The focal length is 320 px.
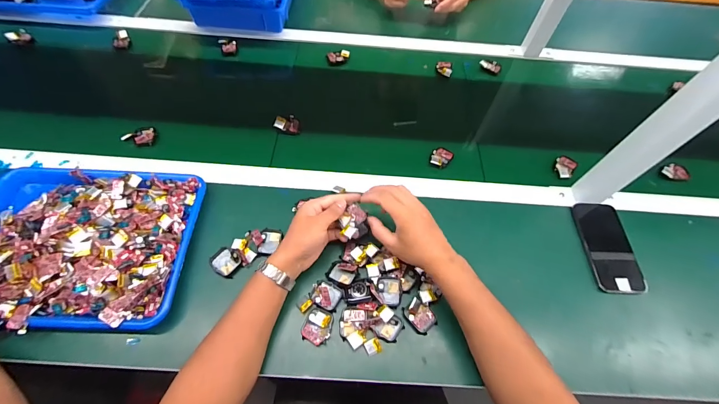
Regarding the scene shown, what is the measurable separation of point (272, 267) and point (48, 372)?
348 mm

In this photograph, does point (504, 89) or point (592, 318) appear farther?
point (504, 89)

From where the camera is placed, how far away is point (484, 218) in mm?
584

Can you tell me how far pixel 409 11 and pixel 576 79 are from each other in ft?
1.55

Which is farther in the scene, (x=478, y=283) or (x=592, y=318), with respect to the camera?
(x=592, y=318)

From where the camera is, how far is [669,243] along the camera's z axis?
1.873 feet

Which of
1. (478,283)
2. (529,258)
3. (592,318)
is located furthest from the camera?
(529,258)

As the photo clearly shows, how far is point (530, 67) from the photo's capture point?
868 millimetres

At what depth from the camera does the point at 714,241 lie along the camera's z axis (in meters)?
0.54

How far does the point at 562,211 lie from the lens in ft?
1.85

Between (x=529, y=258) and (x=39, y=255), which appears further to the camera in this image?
(x=529, y=258)

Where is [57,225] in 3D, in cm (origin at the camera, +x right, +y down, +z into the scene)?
(-42.8, 3.3, 45.5)

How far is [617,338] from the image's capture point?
46.6 centimetres

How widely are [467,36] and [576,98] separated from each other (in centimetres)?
40.8

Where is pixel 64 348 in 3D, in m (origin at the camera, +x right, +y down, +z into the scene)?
(-0.397, 0.198, 0.432)

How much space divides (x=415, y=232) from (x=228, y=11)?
678mm

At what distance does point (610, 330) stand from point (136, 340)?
0.68 m

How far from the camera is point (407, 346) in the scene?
17.80 inches

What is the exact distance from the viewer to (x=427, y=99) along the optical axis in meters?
1.22

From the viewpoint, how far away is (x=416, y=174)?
0.62m

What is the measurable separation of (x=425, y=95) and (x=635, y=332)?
0.97 m

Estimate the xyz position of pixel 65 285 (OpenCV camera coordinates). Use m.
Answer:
(-0.395, 0.112, 0.432)

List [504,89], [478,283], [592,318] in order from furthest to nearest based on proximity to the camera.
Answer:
1. [504,89]
2. [592,318]
3. [478,283]
